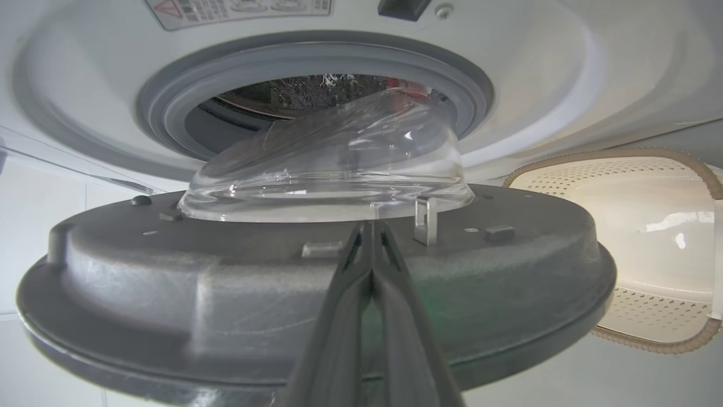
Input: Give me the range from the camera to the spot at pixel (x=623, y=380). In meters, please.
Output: 0.392 meters
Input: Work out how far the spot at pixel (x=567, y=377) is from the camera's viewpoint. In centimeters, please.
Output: 46.9 centimeters
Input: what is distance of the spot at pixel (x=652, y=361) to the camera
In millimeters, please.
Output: 362 millimeters
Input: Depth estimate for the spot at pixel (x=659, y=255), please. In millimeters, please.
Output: 366 millimeters
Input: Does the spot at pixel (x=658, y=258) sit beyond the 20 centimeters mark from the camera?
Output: yes
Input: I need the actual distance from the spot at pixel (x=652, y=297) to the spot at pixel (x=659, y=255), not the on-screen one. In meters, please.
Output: 0.058 meters
